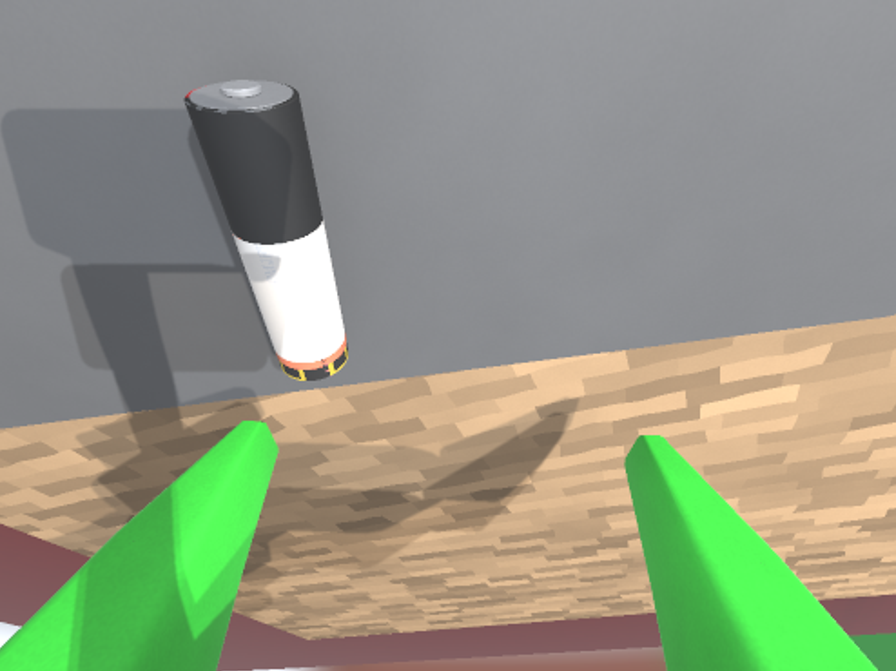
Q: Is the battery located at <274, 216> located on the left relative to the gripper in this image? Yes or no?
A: Yes
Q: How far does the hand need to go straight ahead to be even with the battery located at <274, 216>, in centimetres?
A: About 0.6 cm
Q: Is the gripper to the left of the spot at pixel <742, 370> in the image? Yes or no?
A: Yes
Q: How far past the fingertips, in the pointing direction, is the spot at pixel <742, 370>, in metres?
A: About 0.025 m
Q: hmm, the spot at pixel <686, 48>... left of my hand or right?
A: Right
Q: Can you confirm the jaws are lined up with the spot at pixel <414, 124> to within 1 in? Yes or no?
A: No
